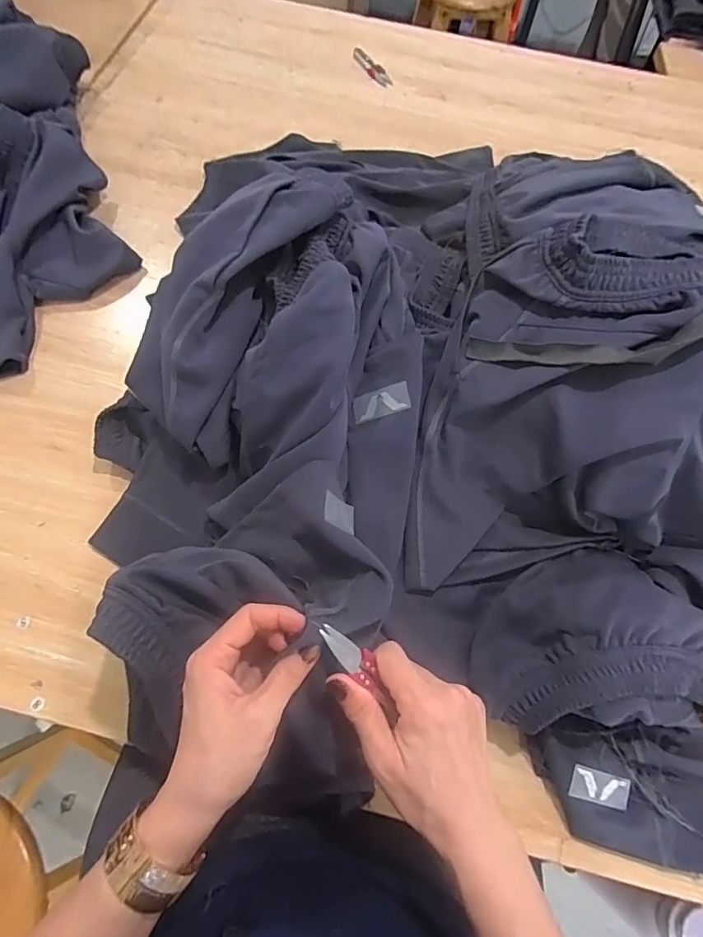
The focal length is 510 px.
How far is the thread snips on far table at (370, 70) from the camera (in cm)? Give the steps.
Edges: (353, 49), (391, 86)
Physical size ≈ 9.1 cm
Apparent size = sqrt((391 - 353)^2 + (86 - 49)^2) = 53 px
Distance from the camera = focal length * physical size / apparent size = 510 * 9.1 / 53 = 87.6 cm
